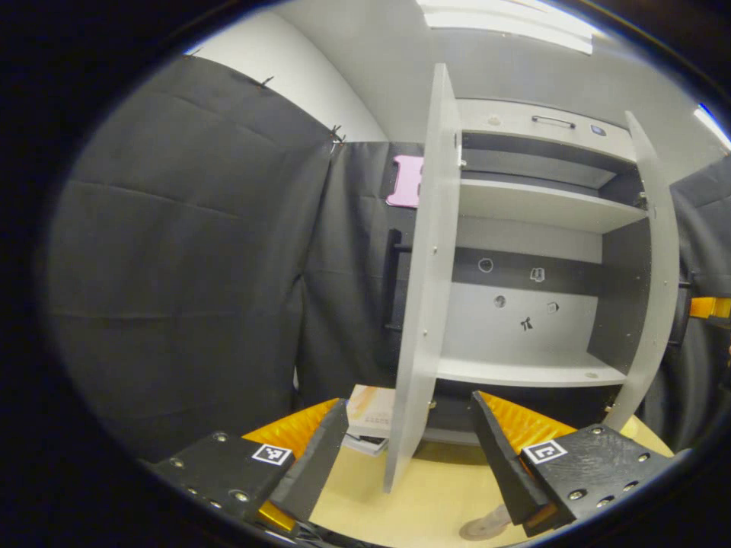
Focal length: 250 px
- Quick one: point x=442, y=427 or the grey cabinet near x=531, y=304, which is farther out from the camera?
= grey cabinet near x=531, y=304
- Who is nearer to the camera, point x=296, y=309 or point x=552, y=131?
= point x=552, y=131
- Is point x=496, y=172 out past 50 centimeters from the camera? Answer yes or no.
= yes
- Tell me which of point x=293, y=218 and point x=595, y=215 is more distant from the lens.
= point x=293, y=218
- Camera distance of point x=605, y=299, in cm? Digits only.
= 45.7
